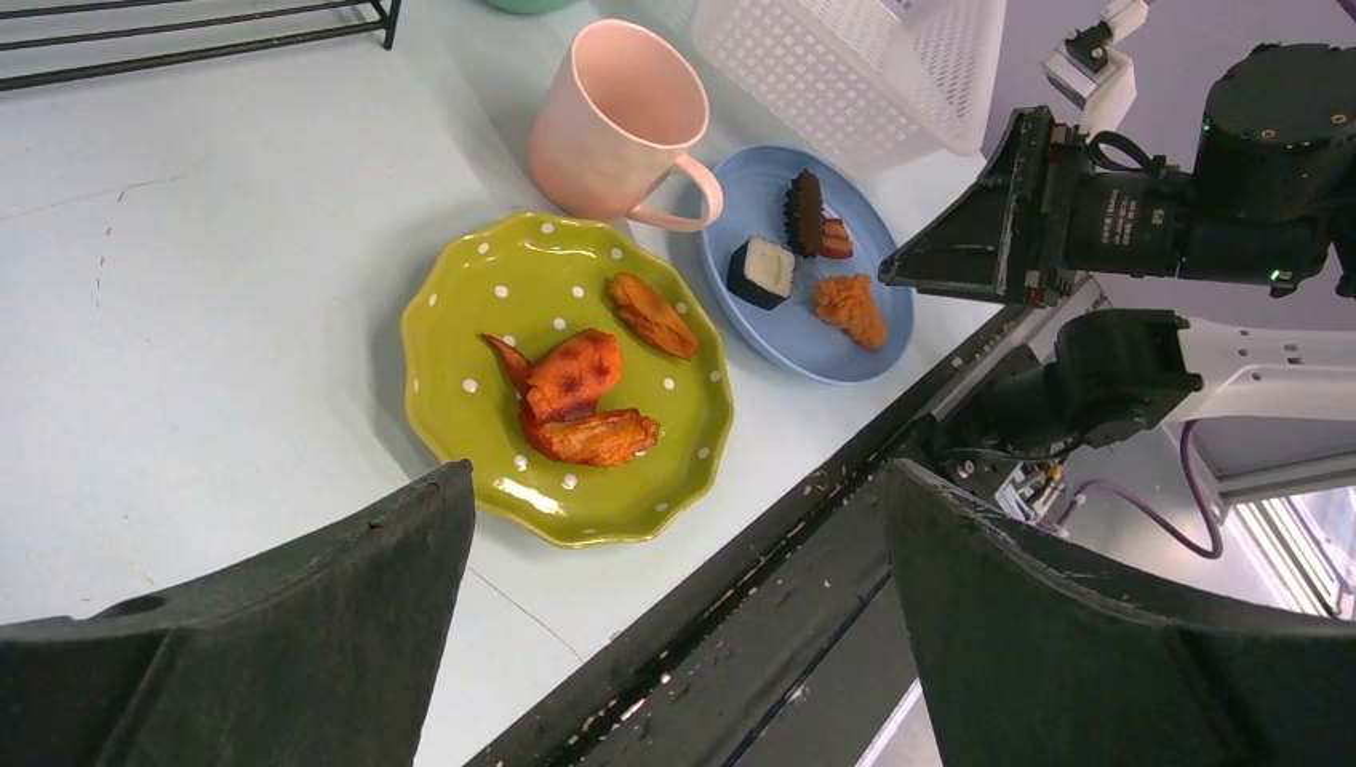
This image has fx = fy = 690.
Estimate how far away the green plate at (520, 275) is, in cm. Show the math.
Real size: about 19.0 cm
Edge pixels: (452, 243), (680, 509)
Size in the image = sqrt((680 - 452)^2 + (509 - 243)^2) = 350 px
Distance from the camera = focal length * real size / size in the image = 690 * 19.0 / 350 = 37.5 cm
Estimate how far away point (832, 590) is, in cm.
44.2
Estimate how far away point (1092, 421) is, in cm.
47.8
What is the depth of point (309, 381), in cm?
33.0
